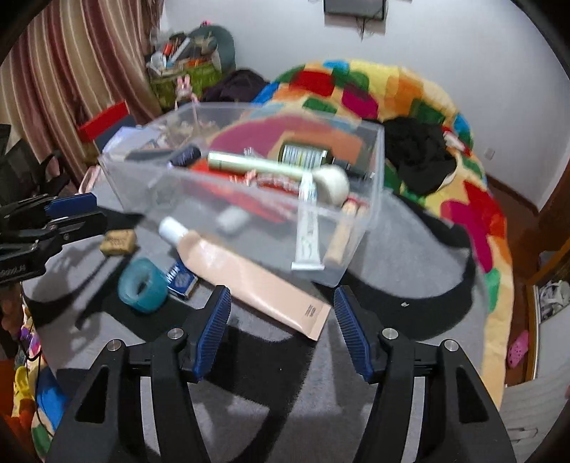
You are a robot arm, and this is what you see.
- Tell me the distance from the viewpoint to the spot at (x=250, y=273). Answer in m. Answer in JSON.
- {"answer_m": 0.149}
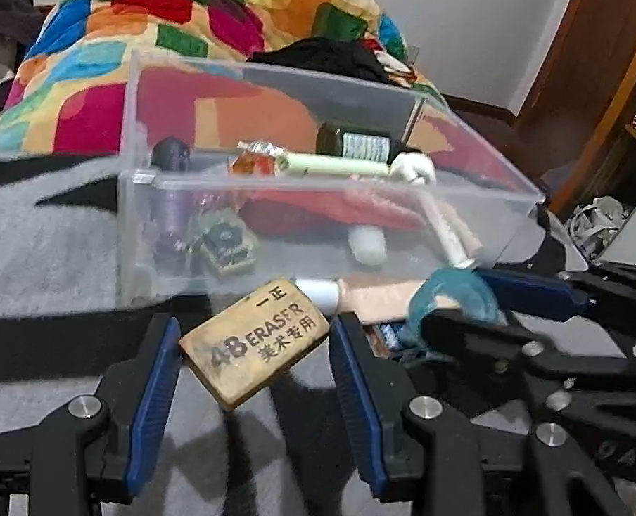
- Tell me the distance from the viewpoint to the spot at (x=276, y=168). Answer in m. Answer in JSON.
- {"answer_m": 0.264}
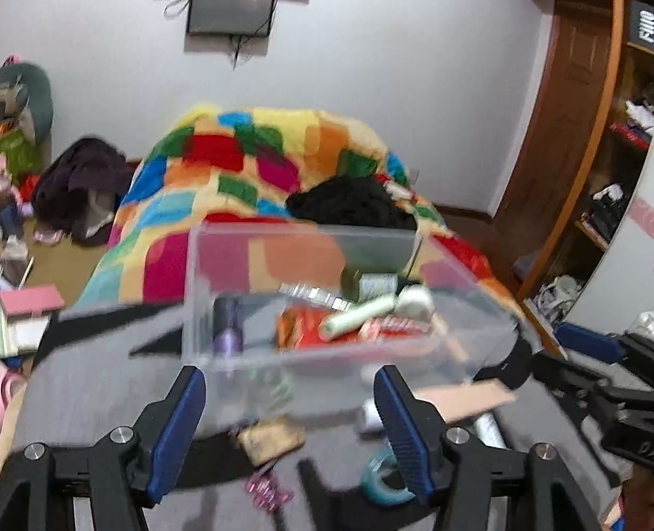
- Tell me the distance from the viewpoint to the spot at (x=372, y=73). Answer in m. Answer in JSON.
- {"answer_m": 1.570}
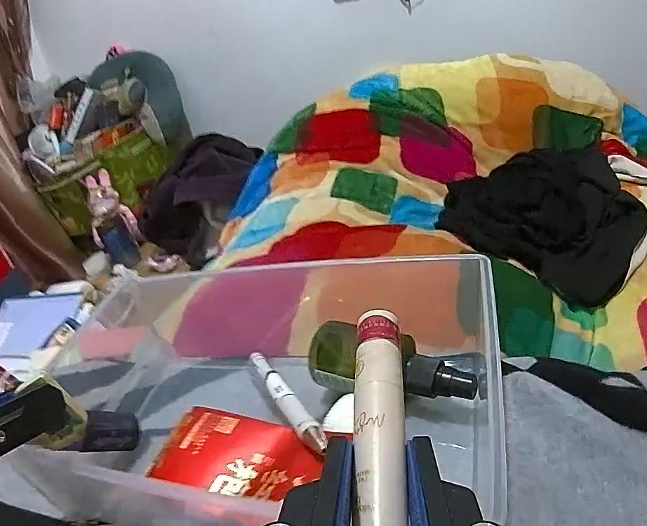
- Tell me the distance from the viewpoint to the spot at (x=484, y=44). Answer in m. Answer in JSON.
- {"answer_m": 1.382}
